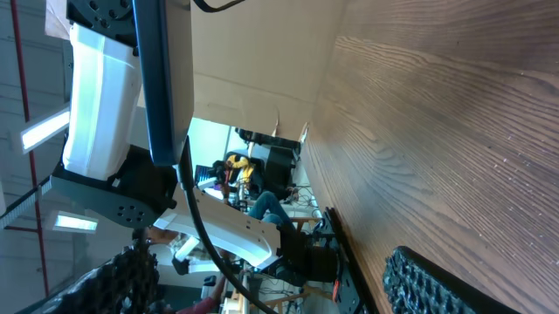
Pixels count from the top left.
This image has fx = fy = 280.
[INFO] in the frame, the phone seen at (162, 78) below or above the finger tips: above
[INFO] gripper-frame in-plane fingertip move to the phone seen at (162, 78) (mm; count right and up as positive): (-34, 57)
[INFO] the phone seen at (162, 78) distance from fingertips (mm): 68
